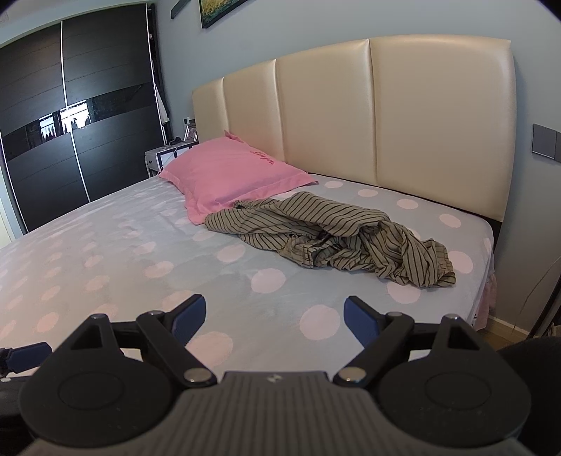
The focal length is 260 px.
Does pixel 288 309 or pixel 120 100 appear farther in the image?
pixel 120 100

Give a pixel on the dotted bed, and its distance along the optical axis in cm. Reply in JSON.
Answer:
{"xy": [139, 253], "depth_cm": 67.2}

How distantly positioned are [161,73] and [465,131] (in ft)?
9.309

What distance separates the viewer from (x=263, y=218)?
619 millimetres

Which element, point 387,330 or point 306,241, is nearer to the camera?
point 387,330

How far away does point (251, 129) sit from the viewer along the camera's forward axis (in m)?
1.327

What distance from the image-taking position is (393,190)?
2.800 ft

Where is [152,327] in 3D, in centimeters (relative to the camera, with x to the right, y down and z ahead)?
(-4.2, 3.2, 7.8)

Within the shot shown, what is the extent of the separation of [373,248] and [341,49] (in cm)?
73.5

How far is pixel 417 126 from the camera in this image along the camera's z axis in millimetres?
674

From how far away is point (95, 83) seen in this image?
181.8 centimetres

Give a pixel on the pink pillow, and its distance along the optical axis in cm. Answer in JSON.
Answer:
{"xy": [231, 175], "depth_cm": 93.9}

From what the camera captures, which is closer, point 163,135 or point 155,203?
point 155,203

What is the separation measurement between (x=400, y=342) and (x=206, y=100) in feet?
5.934

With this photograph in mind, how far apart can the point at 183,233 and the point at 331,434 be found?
0.772 metres

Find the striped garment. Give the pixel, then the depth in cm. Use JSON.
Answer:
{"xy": [336, 237], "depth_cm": 51.8}

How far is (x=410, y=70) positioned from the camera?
60.1 centimetres

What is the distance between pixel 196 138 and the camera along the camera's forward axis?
75.02 inches

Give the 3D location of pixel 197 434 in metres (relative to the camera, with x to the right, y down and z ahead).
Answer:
(-0.015, 0.038, 0.037)

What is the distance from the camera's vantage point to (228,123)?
1.474 meters
